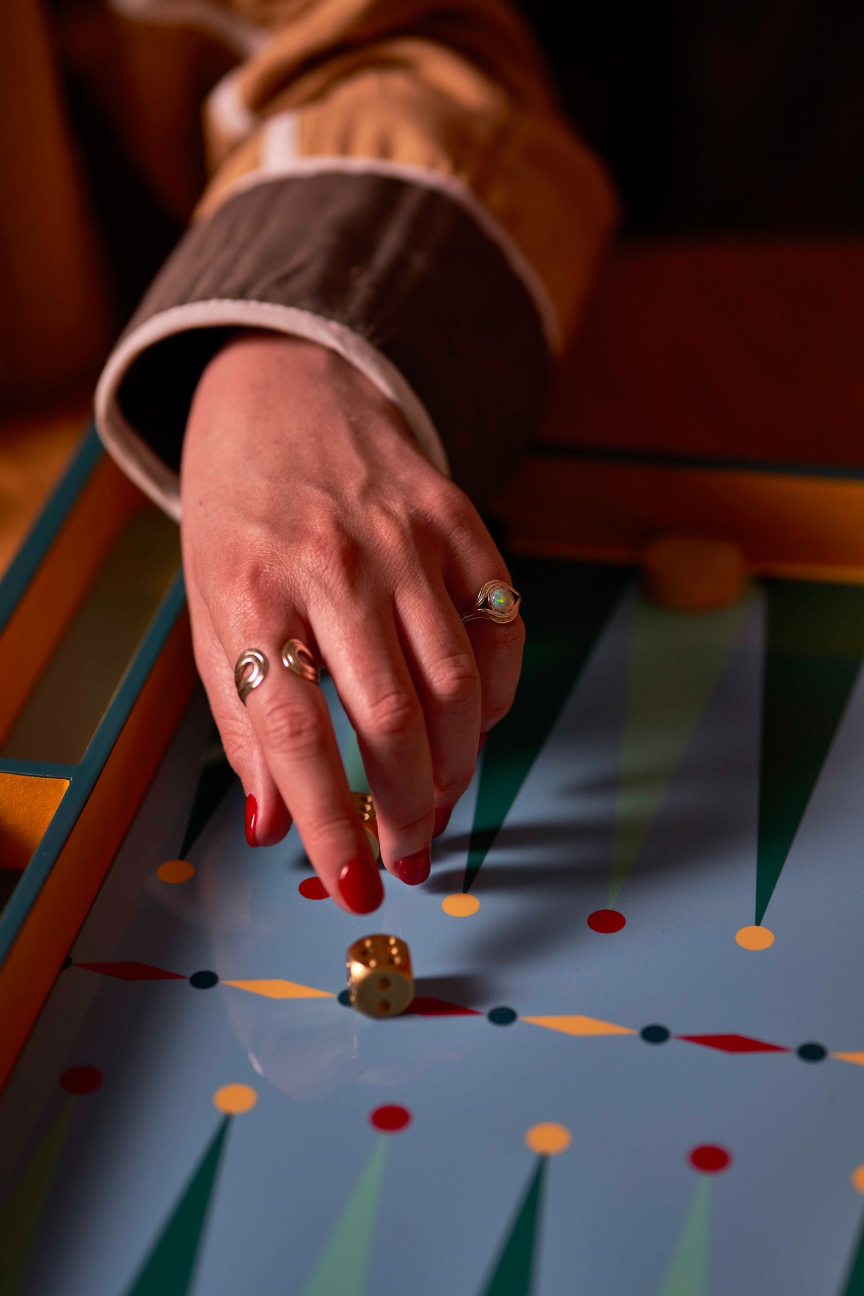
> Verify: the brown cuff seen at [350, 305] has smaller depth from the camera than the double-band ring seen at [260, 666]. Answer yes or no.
No
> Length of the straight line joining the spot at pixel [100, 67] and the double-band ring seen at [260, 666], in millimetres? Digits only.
355
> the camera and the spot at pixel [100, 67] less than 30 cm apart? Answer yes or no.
No
